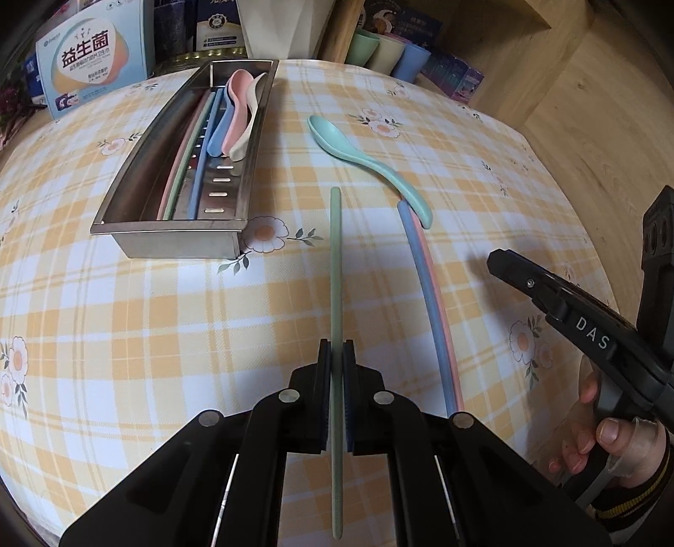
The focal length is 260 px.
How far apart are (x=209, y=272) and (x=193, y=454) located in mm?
114

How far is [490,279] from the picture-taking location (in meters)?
0.20

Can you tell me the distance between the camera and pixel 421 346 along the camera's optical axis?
15.7 cm

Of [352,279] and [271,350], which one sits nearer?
[271,350]

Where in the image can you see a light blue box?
[90,63]

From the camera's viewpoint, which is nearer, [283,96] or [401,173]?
[401,173]

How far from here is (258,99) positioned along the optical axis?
204mm

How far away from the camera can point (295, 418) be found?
7.2cm

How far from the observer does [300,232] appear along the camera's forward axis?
172 millimetres

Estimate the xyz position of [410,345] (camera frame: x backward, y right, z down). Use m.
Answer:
(-0.155, 0.048, 0.041)

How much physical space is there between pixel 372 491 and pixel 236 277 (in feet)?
0.49

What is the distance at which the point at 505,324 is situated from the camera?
183 millimetres

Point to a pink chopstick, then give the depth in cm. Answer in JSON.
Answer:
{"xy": [437, 290], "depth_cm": 17.6}

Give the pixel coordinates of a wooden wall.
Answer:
(590,127)

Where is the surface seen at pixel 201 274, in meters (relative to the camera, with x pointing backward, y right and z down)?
(-0.143, -0.081, -0.003)

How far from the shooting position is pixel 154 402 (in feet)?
0.34

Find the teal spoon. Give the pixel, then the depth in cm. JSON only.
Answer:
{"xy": [358, 154], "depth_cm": 21.0}

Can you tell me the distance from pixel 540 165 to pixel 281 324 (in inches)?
26.62

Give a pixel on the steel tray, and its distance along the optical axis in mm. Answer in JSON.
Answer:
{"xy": [177, 242], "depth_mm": 124}

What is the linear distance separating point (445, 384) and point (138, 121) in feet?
1.29

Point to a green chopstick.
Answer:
(335, 261)

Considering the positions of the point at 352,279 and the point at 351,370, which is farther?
the point at 352,279

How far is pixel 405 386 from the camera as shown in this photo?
0.14 metres
